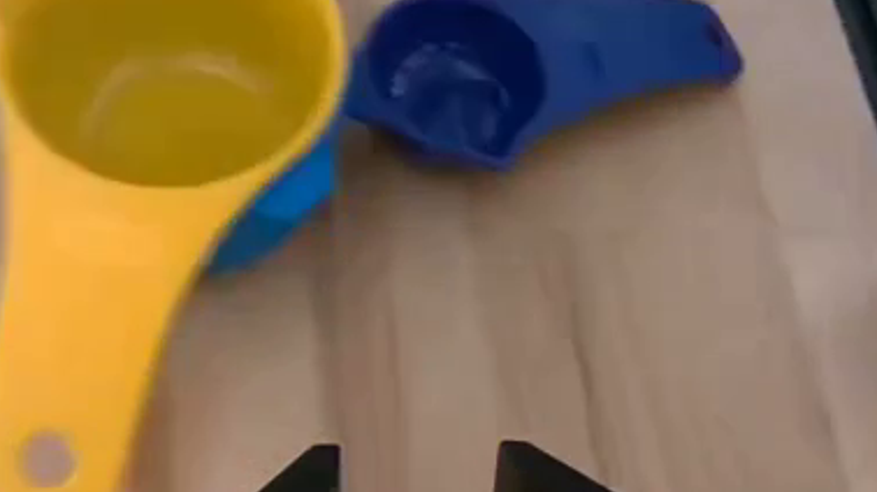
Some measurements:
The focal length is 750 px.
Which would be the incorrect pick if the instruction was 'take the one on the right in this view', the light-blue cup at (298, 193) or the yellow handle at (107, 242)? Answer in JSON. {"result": "the yellow handle"}
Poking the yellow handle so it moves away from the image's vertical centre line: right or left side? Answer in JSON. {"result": "right"}
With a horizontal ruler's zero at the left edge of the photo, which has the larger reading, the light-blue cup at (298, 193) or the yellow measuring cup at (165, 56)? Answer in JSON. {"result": "the light-blue cup"}
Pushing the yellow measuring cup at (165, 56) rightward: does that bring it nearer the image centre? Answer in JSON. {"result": "yes"}
